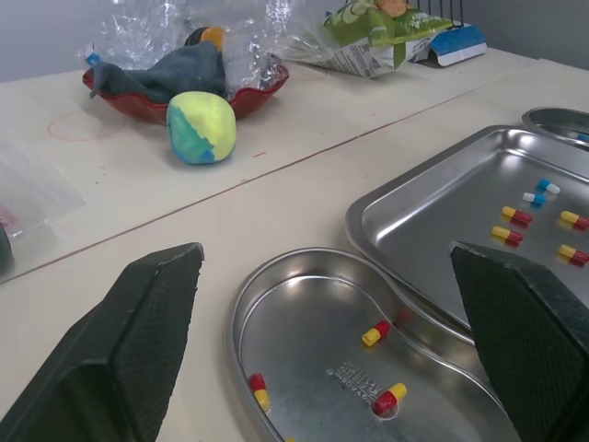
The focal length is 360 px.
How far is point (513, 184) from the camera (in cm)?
35.9
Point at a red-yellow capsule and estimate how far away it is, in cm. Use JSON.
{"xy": [575, 255], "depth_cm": 27.6}
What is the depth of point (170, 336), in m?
0.078
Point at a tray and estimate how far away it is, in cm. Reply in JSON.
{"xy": [448, 200], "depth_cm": 33.3}
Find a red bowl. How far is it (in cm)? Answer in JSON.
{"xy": [133, 105], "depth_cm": 37.6}
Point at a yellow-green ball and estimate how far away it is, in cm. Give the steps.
Location: (201, 119)
Opposite edges: (202, 92), (202, 163)
Apparent size = 163 - 92 = 71 px
Real size: about 6.4 cm
Depth = focal length * real size / apparent size = 360 * 6.4 / 71 = 32.5 cm
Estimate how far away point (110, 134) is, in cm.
39.8
